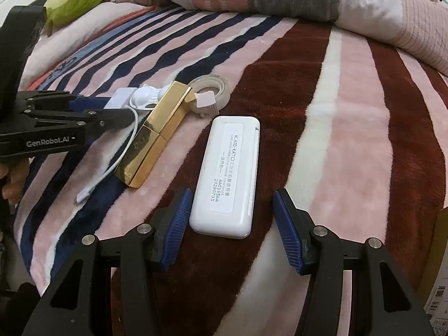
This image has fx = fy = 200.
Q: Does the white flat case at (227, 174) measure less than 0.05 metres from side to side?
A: yes
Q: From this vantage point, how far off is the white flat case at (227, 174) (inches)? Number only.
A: 4.5
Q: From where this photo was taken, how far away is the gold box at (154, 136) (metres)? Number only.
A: 0.136
